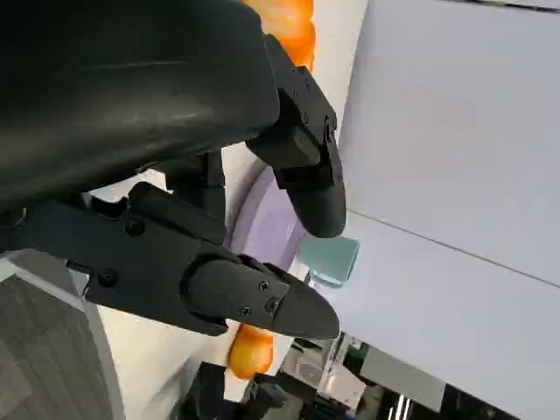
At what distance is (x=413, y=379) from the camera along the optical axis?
1.447 m

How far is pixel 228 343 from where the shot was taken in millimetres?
453

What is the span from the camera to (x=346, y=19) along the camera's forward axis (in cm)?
48.7

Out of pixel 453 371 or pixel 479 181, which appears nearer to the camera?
pixel 479 181

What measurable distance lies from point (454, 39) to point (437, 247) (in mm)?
365

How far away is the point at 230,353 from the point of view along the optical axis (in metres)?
0.465

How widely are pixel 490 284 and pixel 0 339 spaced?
1167 millimetres

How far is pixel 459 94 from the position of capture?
20.78 inches

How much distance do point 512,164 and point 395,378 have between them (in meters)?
1.231

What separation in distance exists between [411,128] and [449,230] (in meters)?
0.205

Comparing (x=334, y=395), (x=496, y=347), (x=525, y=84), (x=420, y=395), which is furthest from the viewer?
(x=334, y=395)

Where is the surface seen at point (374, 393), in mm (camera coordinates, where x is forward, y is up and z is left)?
(3689, -1971, -964)

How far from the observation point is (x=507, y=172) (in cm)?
54.1

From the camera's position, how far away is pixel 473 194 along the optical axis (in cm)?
58.4

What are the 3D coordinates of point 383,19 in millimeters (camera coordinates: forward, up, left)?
(533, 300, -154)

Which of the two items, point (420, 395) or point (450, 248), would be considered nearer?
point (450, 248)

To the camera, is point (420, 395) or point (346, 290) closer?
point (346, 290)

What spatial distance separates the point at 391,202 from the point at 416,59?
26.2 cm

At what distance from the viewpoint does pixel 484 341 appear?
0.709 m

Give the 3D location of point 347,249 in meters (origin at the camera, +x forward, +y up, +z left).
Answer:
(0.585, -0.065, -0.107)

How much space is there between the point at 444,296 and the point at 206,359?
20.49 inches

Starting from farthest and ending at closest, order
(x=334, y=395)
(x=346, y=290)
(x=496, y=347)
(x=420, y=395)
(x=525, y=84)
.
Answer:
(x=334, y=395)
(x=420, y=395)
(x=346, y=290)
(x=496, y=347)
(x=525, y=84)

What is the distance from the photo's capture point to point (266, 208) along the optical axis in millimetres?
412
